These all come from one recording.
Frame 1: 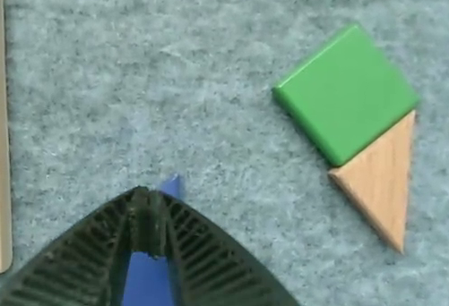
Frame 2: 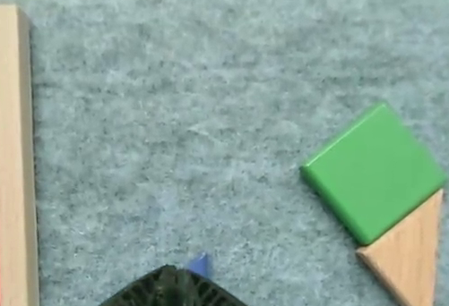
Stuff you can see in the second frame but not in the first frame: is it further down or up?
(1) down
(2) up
2

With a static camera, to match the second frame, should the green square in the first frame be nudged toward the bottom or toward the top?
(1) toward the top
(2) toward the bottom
2

